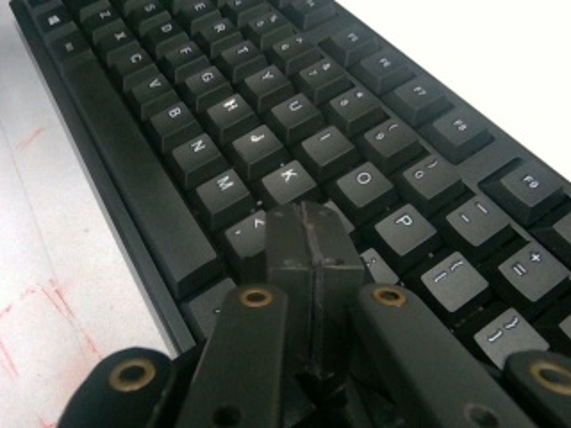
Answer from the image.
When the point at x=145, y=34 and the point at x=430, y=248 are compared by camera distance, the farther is the point at x=145, y=34.
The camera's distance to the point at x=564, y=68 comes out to 17.9 centimeters.
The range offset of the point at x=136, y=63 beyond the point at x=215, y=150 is 2.3 centimeters.
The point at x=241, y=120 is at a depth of 13.8 centimeters.
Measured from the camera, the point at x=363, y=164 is 12.6 centimeters away.
